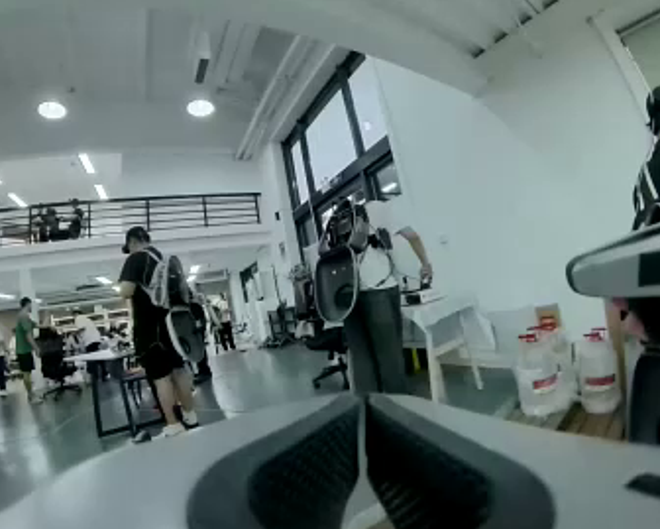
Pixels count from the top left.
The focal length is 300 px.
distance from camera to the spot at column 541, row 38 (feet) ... 5.3
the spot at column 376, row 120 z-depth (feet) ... 13.0
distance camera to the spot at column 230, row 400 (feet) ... 10.2
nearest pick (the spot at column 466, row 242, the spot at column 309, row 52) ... spot at column 466, row 242
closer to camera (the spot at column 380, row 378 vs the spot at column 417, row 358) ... spot at column 380, row 378
